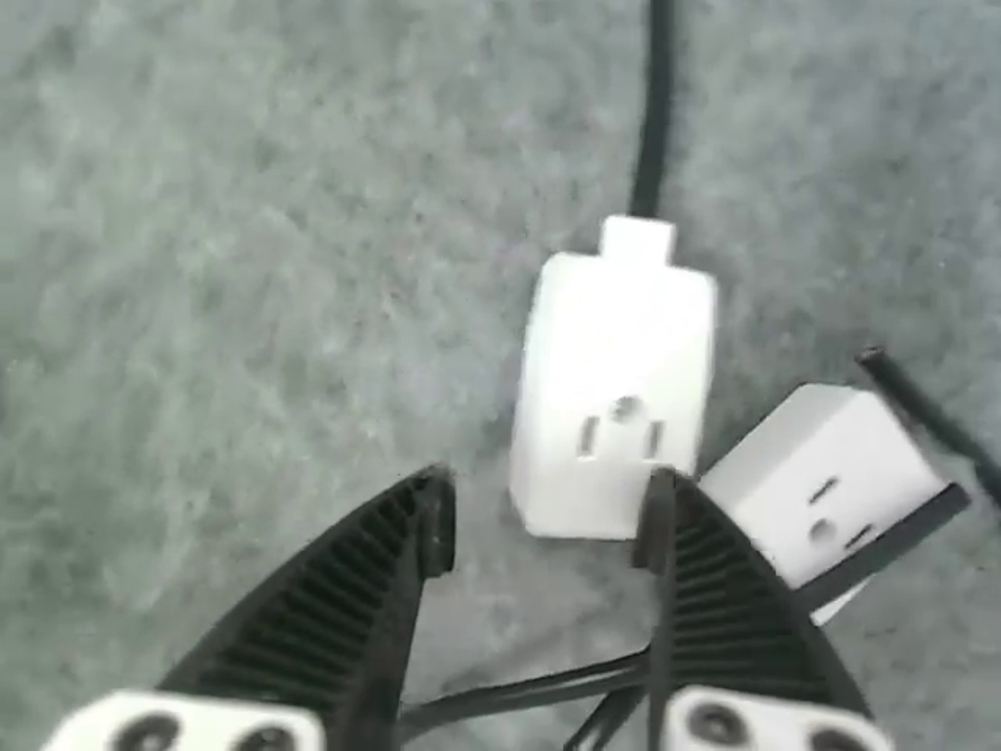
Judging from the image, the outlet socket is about 6 cm long.
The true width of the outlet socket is 3 cm.
